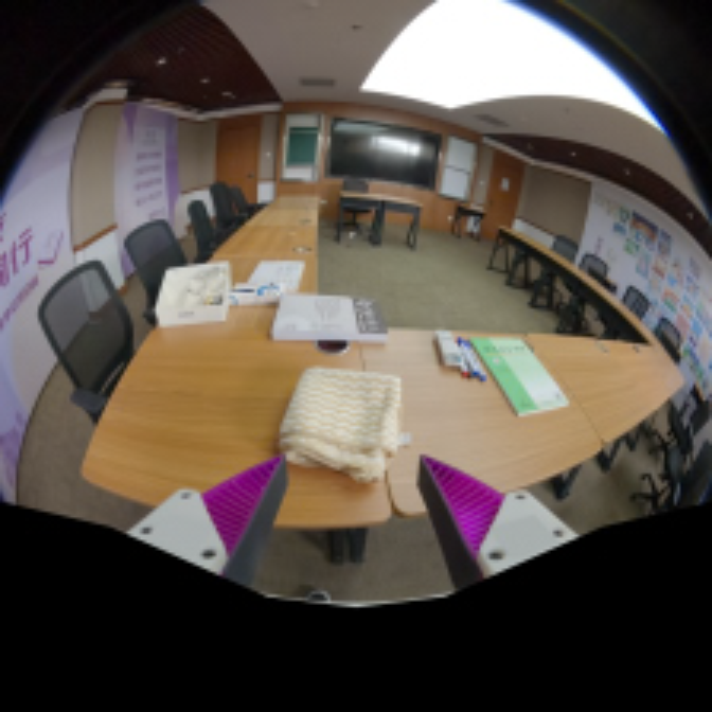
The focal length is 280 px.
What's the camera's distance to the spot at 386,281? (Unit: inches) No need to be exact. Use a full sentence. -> The spot at 386,281 is at a depth of 115 in.
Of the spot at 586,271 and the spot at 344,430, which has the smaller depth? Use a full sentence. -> From the camera's viewpoint, the closer of the spot at 586,271 and the spot at 344,430 is the spot at 344,430.
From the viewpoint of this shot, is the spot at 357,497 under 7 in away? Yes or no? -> No
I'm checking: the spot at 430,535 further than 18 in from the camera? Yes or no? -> Yes
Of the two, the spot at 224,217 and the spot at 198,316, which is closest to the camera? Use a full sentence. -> Comparing how far the spot at 224,217 and the spot at 198,316 are from the camera, the nearer is the spot at 198,316.
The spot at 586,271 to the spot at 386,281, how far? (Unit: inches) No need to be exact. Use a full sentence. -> The 3D distance between the spot at 586,271 and the spot at 386,281 comes to 116 in.
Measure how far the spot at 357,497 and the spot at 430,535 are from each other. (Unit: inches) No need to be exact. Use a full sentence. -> The spot at 357,497 and the spot at 430,535 sit about 33 in from each other.
